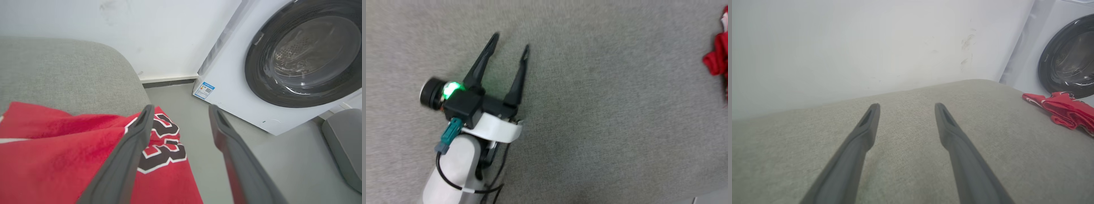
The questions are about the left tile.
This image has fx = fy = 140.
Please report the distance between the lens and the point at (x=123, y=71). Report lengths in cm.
Approximately 28.5 cm.
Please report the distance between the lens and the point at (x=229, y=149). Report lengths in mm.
Estimated at 70 mm.
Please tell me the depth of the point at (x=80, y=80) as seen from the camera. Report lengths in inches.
The depth is 8.5 in.
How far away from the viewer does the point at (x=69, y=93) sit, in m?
I'd estimate 0.192 m.
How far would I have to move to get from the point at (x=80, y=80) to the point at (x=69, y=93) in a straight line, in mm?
Around 32 mm.
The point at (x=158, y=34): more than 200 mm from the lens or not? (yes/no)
Yes
